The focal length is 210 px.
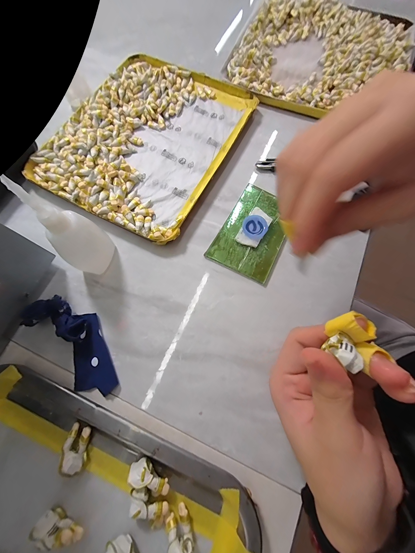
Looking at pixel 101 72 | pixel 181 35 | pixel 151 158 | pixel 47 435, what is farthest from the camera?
pixel 181 35

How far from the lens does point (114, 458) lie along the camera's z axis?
179mm

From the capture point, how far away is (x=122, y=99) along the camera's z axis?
0.286 m

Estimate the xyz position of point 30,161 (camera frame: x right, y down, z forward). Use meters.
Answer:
(-0.207, -0.136, 0.251)

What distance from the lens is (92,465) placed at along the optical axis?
0.176 metres

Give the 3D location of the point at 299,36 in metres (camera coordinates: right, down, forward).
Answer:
(0.140, -0.366, 0.327)

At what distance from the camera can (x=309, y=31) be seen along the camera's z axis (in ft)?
1.073

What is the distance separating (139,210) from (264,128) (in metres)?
0.198

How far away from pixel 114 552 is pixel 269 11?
63.5 cm

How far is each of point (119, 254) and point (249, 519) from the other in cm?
24.8

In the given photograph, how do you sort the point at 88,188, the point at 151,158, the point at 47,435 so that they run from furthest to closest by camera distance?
the point at 151,158 → the point at 88,188 → the point at 47,435

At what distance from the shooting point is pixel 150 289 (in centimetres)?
22.2

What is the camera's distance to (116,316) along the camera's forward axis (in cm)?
21.4

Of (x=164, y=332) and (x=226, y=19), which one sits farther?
(x=226, y=19)

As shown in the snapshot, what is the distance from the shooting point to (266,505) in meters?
0.170

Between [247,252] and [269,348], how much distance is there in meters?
0.100

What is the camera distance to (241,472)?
0.176 meters

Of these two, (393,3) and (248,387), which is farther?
(393,3)

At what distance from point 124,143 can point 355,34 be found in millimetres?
372

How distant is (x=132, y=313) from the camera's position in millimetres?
215

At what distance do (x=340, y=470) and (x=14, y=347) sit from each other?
26.9 cm

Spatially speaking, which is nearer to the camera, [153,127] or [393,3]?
[153,127]

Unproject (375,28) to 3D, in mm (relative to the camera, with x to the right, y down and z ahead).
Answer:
(231, -341, 294)
